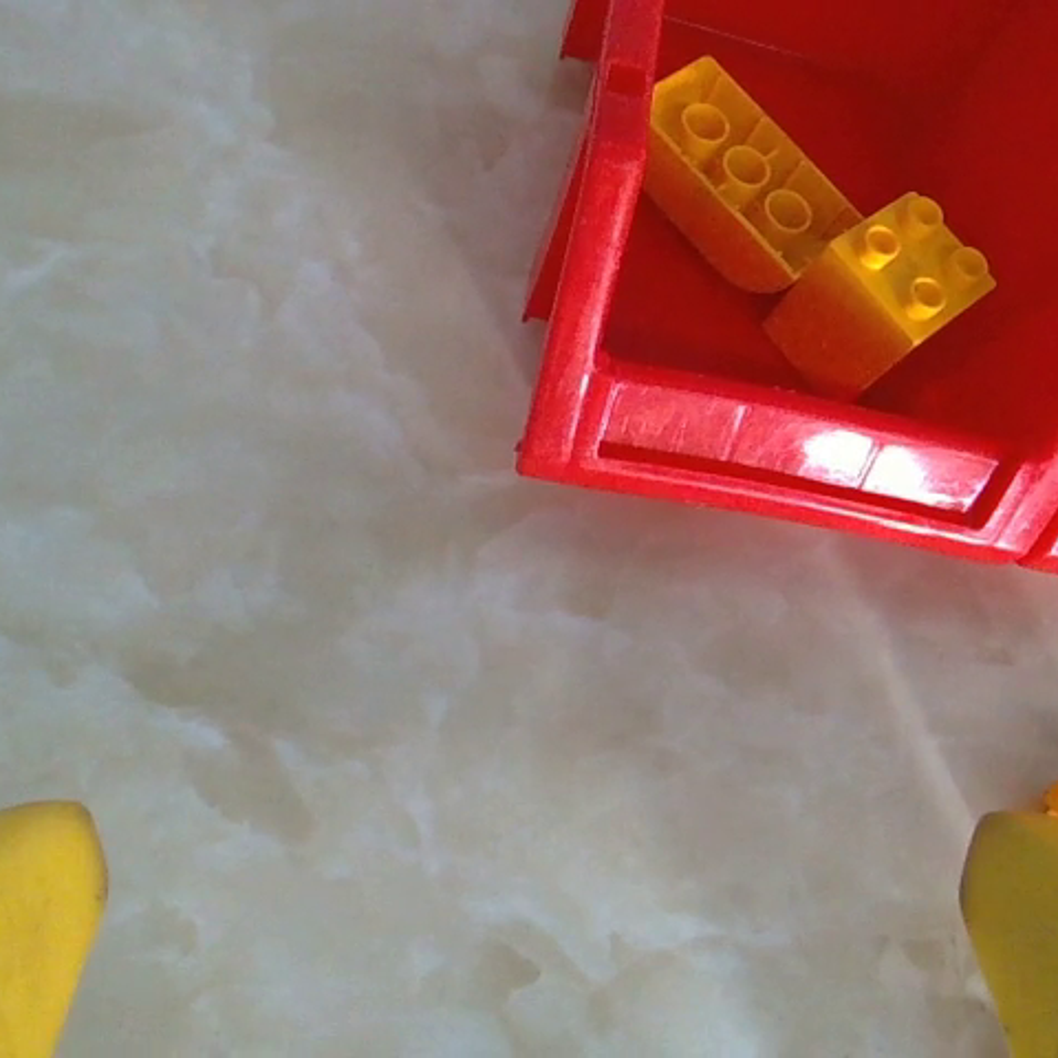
Q1. Should the operator aim the camera further right or left to frame the yellow lego @ (895, 276) in the middle?
A1. right

Q2. Panning a tight window horizontally from the yellow plastic brick @ (732, 181) toward the yellow lego @ (895, 276): is that a pan to the left or right?
A2. right

